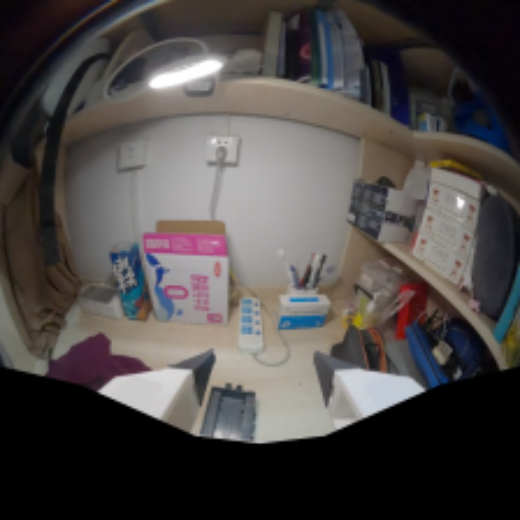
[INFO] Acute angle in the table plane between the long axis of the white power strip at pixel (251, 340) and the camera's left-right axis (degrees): 85 degrees
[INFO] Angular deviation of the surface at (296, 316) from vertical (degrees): 1 degree
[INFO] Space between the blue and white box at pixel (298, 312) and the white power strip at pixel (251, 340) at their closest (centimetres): 4.9 cm
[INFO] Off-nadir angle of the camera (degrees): 64 degrees
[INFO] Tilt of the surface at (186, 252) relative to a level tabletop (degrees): 89 degrees
